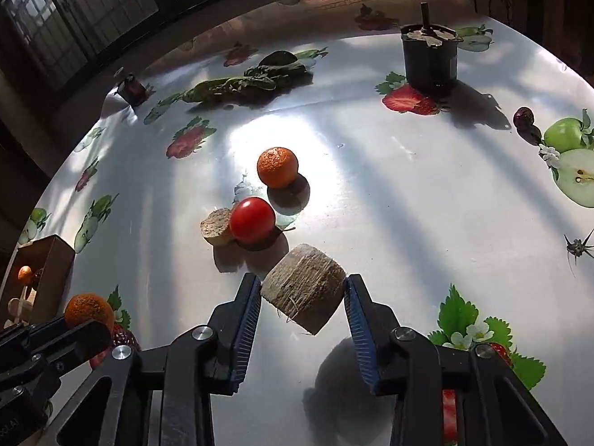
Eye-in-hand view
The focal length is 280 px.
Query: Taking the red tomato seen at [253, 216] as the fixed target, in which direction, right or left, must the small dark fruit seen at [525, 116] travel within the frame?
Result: left
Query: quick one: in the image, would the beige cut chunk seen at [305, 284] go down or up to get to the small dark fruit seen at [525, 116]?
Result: up
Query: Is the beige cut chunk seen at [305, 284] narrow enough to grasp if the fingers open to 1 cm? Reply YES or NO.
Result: NO
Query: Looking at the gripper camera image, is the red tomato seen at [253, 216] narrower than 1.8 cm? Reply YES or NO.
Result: NO
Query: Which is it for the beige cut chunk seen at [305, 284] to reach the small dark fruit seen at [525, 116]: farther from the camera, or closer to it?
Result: farther
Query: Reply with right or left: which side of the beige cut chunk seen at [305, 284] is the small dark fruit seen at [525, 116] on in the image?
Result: right
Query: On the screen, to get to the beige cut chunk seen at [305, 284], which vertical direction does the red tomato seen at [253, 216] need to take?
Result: down
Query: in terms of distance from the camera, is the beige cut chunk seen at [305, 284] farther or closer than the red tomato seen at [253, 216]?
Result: closer
